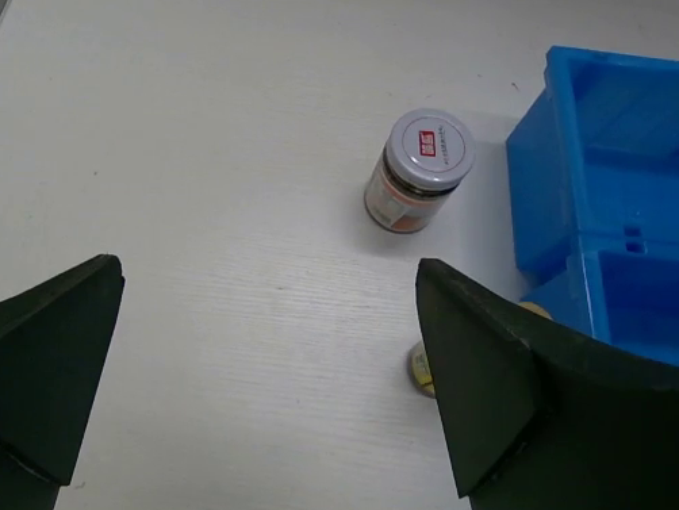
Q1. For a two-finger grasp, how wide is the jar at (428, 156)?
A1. ~57 millimeters

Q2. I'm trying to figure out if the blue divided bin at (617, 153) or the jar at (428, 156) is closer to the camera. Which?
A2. the jar

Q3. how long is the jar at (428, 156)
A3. ~103 millimeters

